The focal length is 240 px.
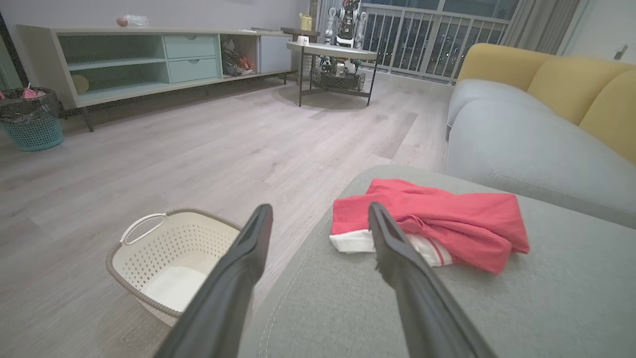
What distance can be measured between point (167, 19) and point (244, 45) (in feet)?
2.110

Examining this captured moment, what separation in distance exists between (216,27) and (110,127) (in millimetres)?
1185

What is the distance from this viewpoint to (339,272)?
0.280 m

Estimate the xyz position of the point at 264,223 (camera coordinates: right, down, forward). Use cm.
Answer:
(-2.0, 2.0, 9.5)

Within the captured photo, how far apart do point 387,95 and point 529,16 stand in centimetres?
171.8

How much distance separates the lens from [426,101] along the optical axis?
2623 mm

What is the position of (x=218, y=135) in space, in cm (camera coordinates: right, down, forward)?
(-55.4, -21.3, 139.3)

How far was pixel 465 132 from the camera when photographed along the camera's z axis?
1006 millimetres

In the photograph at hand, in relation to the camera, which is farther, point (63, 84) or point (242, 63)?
point (242, 63)

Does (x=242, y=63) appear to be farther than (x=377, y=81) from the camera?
No

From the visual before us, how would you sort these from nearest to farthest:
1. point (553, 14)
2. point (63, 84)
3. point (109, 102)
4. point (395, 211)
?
point (395, 211), point (63, 84), point (109, 102), point (553, 14)

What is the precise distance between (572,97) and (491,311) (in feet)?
5.983

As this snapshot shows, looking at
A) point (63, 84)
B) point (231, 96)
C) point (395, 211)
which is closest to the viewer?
point (395, 211)

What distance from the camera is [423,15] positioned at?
9.758 feet

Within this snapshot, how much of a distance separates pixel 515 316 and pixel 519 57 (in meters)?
2.591

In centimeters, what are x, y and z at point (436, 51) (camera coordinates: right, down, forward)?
(154.9, -155.6, 308.7)

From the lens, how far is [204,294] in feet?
0.221

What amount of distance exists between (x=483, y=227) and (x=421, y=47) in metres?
3.524

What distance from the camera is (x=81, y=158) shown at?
41.32 inches

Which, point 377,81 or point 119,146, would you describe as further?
point 377,81

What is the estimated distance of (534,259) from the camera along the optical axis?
0.295m

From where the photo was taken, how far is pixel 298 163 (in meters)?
1.227

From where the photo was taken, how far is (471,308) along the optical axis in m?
0.240
